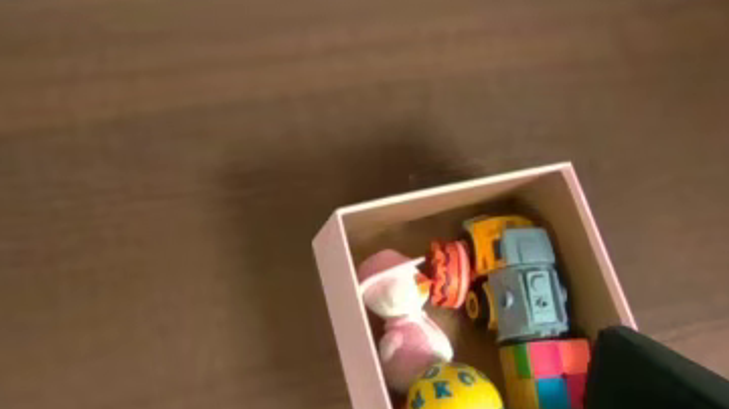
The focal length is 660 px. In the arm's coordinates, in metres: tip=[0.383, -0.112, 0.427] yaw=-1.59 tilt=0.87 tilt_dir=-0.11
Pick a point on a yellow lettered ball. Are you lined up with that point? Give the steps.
Yellow lettered ball: at (452, 397)
Going straight down, the gripper lands at: (209, 404)
Error right in the image ~ 0.156 m
Error up in the image ~ 0.006 m
Image right, in the arm's axes = (cos(yaw), sin(yaw)) = (cos(-1.59), sin(-1.59)) = (-0.019, -1.000)
Image up, in the arm's axes = (-sin(yaw), cos(yaw)) = (1.000, -0.019)
Move = error right * image right + error up * image up = 0.156 * (-0.019, -1.000) + 0.006 * (1.000, -0.019) = (0.003, -0.156) m
Target = tip + move = (0.383, -0.112) + (0.003, -0.156) = (0.386, -0.268) m
Distance to move = sqrt(0.003**2 + (-0.156)**2) = 0.156 m
Lined up (within 0.02 m)? 0.156 >= 0.02, so no
